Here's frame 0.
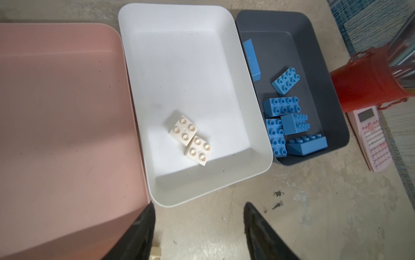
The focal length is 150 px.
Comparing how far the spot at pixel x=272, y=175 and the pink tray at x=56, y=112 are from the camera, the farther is the spot at pixel x=272, y=175.
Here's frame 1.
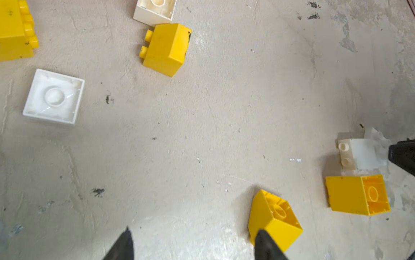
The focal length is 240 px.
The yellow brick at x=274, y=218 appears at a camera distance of 0.203 m.
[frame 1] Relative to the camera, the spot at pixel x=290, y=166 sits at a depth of 0.259 m.
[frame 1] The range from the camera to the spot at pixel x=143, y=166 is 0.195 m.
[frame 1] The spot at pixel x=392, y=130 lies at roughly 0.345 m from the camera.
